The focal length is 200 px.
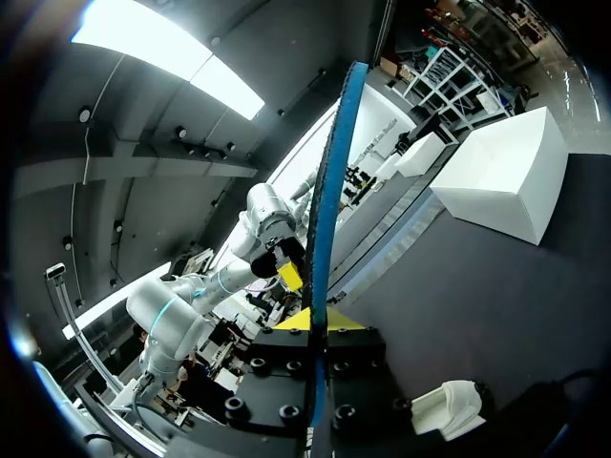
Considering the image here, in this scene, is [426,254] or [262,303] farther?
[262,303]

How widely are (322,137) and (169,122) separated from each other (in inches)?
134.91

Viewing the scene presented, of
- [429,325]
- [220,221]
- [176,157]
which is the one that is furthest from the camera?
[220,221]

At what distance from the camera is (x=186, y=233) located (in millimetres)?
4280

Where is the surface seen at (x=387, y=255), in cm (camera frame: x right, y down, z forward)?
(29.8, 9.0, 85.1)

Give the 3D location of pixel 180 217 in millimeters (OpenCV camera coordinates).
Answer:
(-3090, -397, 3677)

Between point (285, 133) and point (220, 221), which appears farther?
point (220, 221)

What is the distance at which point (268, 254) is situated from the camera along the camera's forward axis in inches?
14.76

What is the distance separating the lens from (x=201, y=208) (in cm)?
428.6

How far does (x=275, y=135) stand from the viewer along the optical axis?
14.212 ft

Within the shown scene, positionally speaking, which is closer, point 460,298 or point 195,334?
point 195,334

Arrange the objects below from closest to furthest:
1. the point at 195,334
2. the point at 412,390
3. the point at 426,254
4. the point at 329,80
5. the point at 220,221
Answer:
the point at 412,390, the point at 195,334, the point at 426,254, the point at 329,80, the point at 220,221

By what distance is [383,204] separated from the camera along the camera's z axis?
5.037 feet

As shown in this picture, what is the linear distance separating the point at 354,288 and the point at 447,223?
50.0 cm

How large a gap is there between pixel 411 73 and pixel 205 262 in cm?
675.1

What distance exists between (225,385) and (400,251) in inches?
152.74

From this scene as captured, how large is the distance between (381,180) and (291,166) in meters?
2.888

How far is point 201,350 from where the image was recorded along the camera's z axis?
3610mm

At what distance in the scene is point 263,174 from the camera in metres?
4.592

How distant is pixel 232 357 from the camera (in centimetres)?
400.7

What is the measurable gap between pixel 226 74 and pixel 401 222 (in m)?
1.814

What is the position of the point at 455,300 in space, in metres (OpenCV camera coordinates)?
(0.302, 0.145, 0.354)

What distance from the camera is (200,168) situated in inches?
102.90
